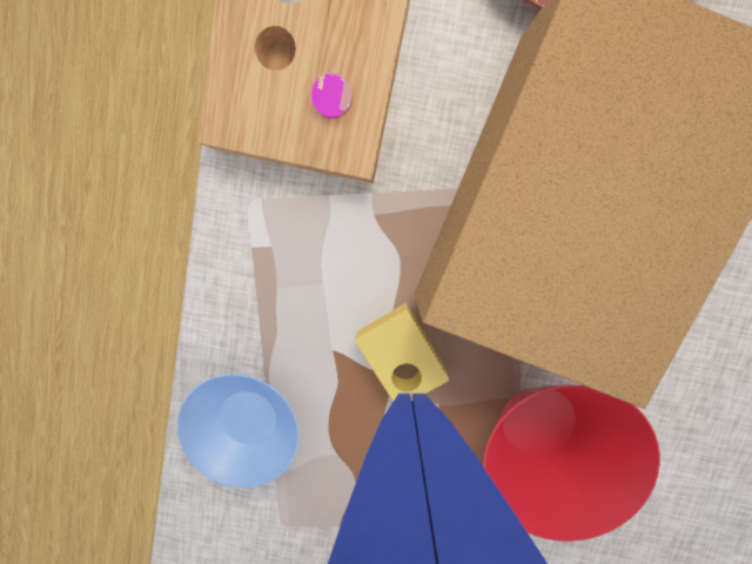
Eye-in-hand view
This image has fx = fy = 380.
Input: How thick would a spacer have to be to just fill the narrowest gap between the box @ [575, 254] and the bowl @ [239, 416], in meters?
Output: 0.133
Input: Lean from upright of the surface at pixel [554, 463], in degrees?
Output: 26
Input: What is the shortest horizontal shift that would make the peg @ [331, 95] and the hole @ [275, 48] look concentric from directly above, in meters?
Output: 0.051
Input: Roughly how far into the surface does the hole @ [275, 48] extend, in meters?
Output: 0.023
